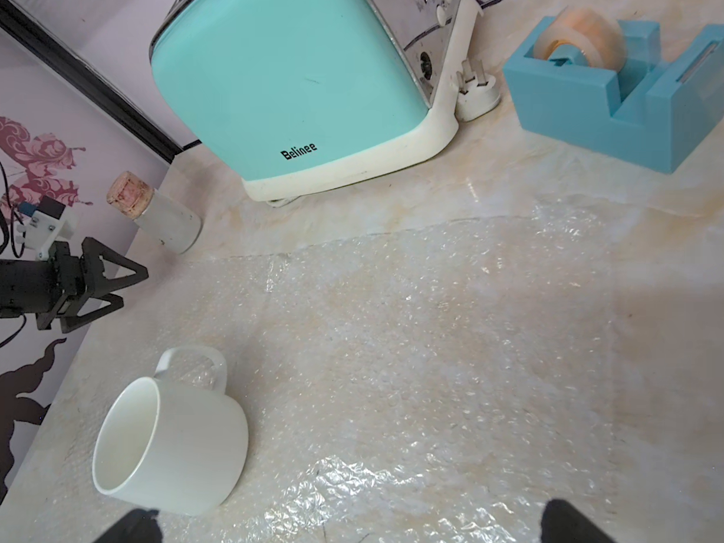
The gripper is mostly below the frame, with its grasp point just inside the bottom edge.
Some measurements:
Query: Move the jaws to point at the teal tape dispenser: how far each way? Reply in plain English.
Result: Before approaching the teal tape dispenser, the arm must first move 161mm to the right and 81mm up.
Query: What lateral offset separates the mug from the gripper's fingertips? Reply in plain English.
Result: Seen from the wrist camera, the mug is offset from the fingertips by 130mm to the left.
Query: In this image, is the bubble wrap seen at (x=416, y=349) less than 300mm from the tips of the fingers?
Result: yes
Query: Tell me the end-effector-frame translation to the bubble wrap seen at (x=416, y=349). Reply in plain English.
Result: The hand-frame displacement from the fingertips to the bubble wrap seen at (x=416, y=349) is 47mm to the right, 71mm down and 187mm forward.
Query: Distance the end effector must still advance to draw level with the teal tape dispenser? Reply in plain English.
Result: The along-axis distance from the fingertips to the teal tape dispenser works out to 191mm.
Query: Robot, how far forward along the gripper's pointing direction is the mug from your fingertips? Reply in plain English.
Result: The fingertips would draw level with the mug after a forward move of 151mm.
